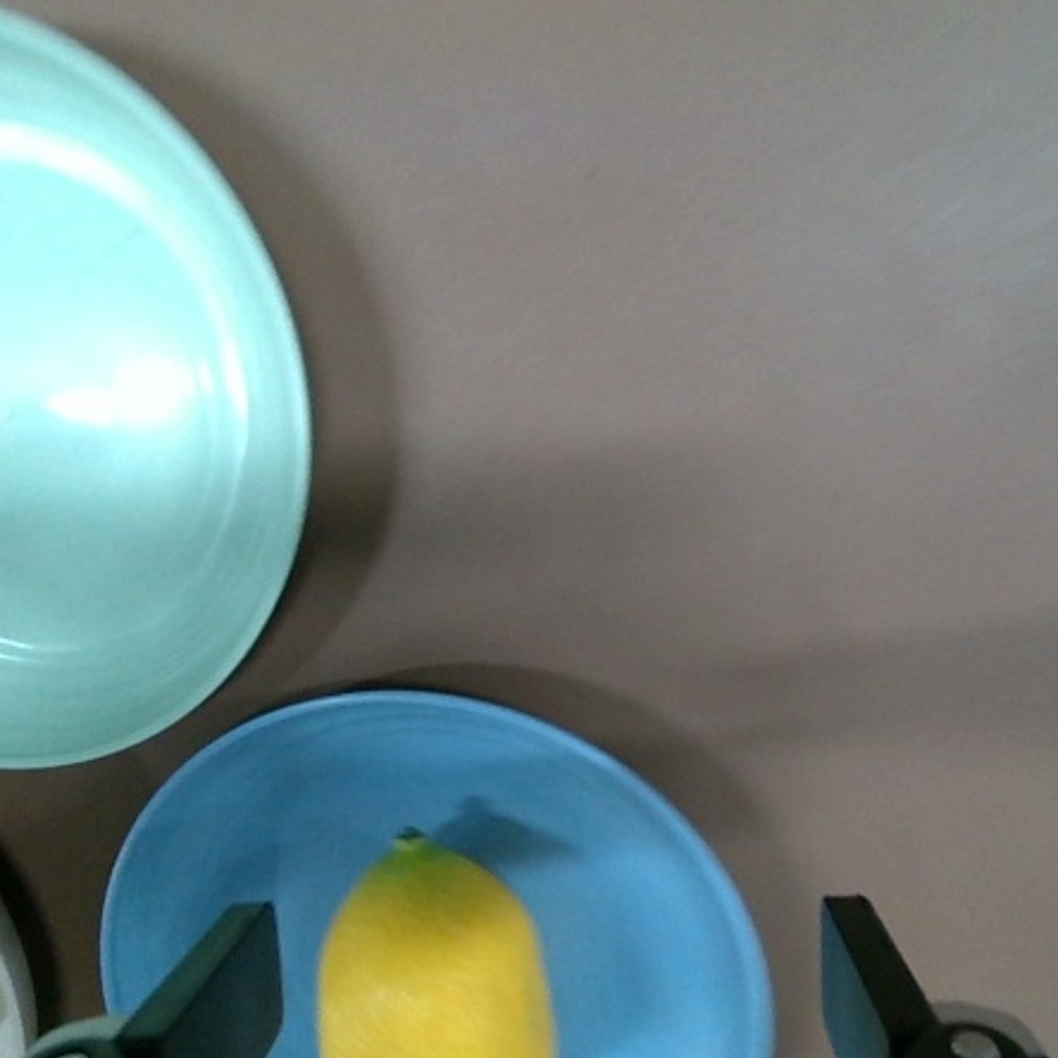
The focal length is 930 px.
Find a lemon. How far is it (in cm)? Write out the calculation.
Location: (439, 1002)
Endpoints: (318, 987), (549, 987)
Size in pixels = 549 - 318 = 231 px
Actual size: about 5.9 cm
Depth = focal length * actual size / size in pixels = 930 * 5.9 / 231 = 23.8 cm
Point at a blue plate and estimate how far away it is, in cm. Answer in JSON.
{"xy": [668, 918], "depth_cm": 25.7}
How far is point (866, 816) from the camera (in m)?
0.258
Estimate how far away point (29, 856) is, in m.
0.292
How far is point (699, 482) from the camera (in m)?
0.242
